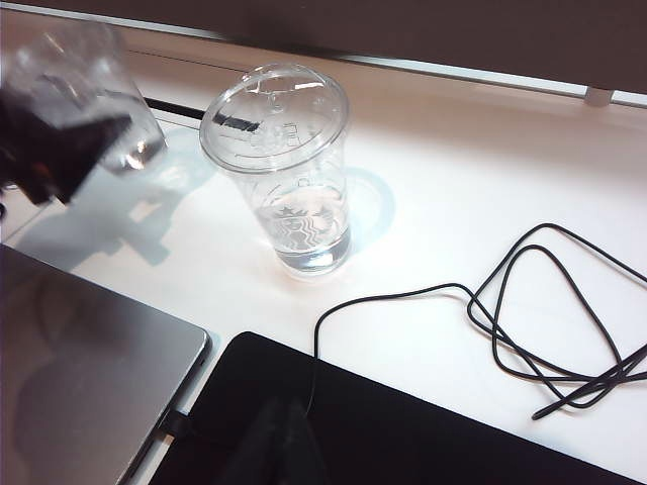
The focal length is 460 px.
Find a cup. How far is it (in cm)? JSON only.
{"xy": [273, 130], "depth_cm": 28.7}
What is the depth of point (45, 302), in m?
0.392
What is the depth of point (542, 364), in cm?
31.8
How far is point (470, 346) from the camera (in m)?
0.334
